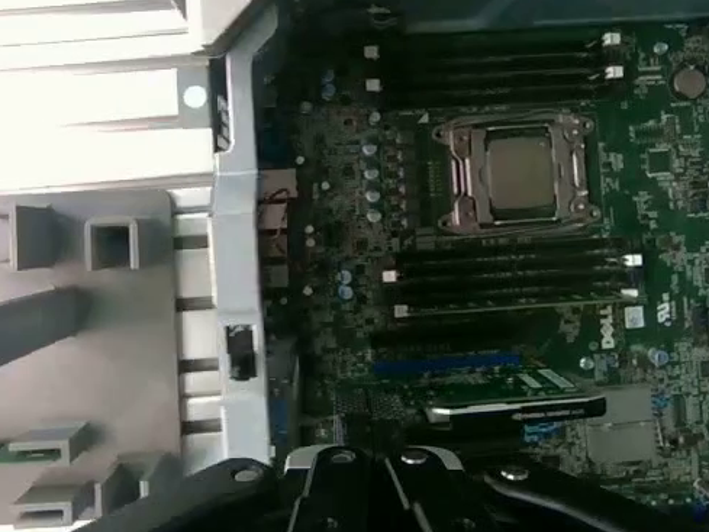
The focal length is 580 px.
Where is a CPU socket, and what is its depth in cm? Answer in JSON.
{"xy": [518, 165], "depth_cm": 35.6}
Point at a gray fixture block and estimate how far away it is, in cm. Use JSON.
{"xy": [70, 438], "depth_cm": 34.0}
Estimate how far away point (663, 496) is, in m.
0.356
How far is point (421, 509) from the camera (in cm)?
9.8
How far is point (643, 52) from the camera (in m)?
0.368
